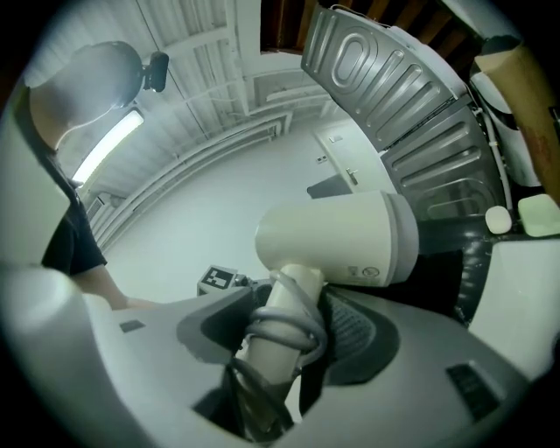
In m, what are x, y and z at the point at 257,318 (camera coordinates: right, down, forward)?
(-0.018, 0.066, 0.077)

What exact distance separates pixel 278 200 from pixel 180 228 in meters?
1.648

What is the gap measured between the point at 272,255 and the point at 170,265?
2589 millimetres

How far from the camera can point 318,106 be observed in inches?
78.94

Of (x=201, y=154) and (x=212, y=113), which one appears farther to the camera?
(x=201, y=154)

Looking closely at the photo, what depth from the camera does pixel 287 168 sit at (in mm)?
2063

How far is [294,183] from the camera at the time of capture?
2049mm

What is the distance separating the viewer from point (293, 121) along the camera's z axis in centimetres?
211.9

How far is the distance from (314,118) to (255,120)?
1356 mm

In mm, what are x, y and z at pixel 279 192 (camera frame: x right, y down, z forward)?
(-71, -461, 2010)

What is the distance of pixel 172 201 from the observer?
1.823 meters

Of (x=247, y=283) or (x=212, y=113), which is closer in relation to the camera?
(x=247, y=283)

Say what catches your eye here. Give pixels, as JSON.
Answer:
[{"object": "grey cord", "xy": [284, 337]}]

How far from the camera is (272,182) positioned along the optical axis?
2014mm

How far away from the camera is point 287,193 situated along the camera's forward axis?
6.629ft

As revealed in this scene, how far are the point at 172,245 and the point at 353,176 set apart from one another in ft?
10.977

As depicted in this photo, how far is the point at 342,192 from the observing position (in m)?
1.906
